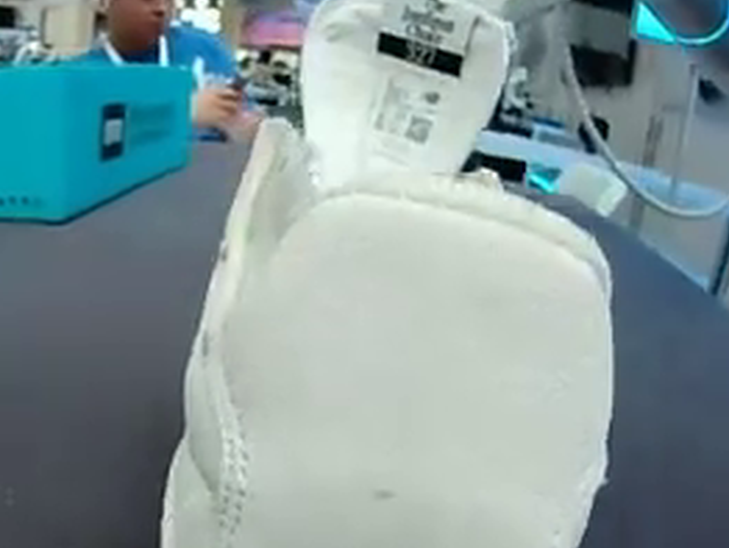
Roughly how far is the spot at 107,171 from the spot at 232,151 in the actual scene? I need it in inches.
~16.8 in
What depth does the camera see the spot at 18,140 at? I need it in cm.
~43.3 cm
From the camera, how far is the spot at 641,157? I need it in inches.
~186.9 in
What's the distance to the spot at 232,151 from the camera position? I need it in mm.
~947 mm
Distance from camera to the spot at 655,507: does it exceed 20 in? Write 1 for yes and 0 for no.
0
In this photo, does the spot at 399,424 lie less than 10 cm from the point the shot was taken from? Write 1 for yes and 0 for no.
1
